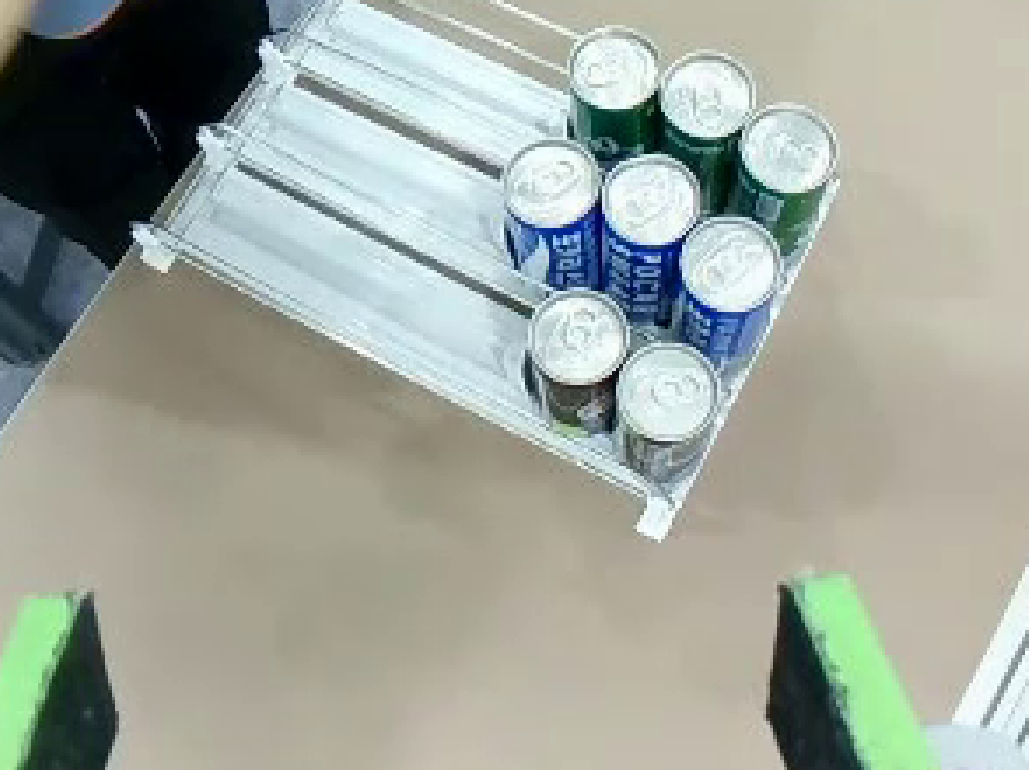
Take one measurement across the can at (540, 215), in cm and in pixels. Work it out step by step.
Physical span ≈ 4.5 cm
Edge pixels: (509, 215), (596, 215)
Span in pixels = 596 - 509 = 87 px
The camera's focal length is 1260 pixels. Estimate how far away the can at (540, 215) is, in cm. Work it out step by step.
Depth = focal length * physical span / span in pixels = 1260 * 4.5 / 87 = 65.2 cm
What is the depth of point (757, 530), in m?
0.704
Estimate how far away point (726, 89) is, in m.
0.659
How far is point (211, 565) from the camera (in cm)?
73.3
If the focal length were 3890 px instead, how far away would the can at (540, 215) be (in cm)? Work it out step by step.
Depth = focal length * physical span / span in pixels = 3890 * 4.5 / 87 = 201.2 cm
